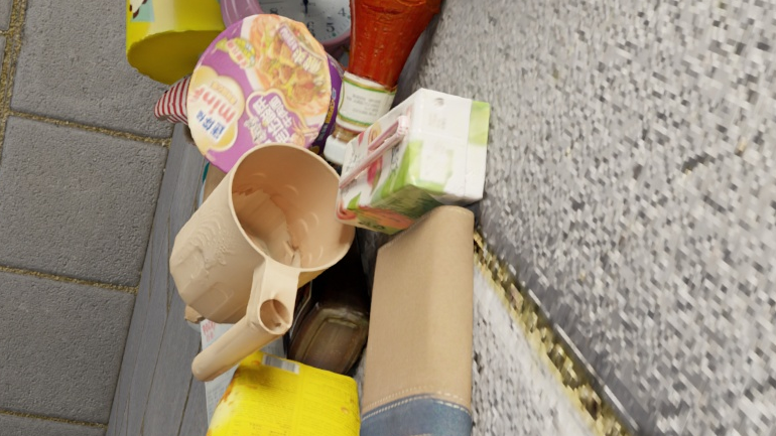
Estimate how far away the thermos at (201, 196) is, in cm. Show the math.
Edge pixels: (203, 166), (195, 325)
Actual span across the line of sight ≈ 18.2 cm
Apparent span = √((203 − 195)² + (325 − 166)²) = 159 px
Focal length ≈ 920 px
Depth = focal length × actual span ÷ apparent span = 920 × 18.2 ÷ 159 = 105.3 cm
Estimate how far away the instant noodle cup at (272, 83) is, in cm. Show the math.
Edge pixels: (227, 27), (227, 172)
Actual span across the line of sight ≈ 10.3 cm
Apparent span = 172 − 27 = 145 px
Depth = focal length × actual span ÷ apparent span = 920 × 10.3 ÷ 145 = 65.4 cm
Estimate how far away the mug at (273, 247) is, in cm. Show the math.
Edge pixels: (338, 177), (191, 367)
Actual span across the line of sight ≈ 14.7 cm
Apparent span = √((338 − 191)² + (367 − 177)²) = 240 px
Depth = focal length × actual span ÷ apparent span = 920 × 14.7 ÷ 240 = 56.4 cm
